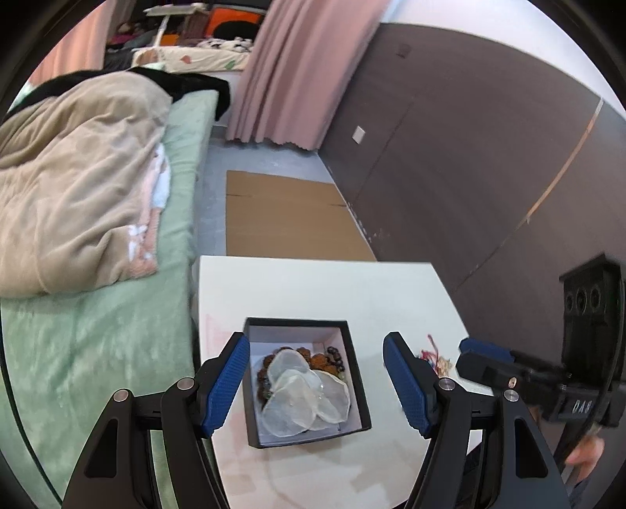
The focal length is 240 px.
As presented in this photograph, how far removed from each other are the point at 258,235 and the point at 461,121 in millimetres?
959

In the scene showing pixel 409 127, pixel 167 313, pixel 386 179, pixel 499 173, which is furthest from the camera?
pixel 386 179

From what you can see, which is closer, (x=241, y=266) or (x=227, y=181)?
(x=241, y=266)

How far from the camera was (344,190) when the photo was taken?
140.7 cm

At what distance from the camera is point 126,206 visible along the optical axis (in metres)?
0.259

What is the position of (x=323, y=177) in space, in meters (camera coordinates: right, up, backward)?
(0.060, 0.629, -1.514)

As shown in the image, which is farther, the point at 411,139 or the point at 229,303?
the point at 411,139

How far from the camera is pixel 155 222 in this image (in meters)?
0.293

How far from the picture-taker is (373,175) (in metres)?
1.157

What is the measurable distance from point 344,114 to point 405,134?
25.58 inches

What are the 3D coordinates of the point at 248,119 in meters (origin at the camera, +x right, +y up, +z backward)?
(-0.414, 0.955, -1.252)

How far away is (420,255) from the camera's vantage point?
91.2 centimetres

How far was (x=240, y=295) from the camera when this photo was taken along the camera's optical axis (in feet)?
0.935

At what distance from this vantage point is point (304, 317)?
11.79 inches

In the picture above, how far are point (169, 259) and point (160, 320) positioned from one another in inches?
3.57

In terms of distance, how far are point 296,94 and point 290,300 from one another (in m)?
1.471

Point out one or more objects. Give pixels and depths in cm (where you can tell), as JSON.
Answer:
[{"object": "white table", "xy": [313, 290], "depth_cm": 33.2}, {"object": "black jewelry box", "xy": [354, 376], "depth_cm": 21.6}, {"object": "dark wall", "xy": [470, 156], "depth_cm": 65.7}, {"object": "green sheet", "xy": [98, 352]}, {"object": "beige blanket", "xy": [78, 195]}, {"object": "translucent white pouch", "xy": [305, 396], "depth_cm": 20.2}]

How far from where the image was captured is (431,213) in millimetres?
852
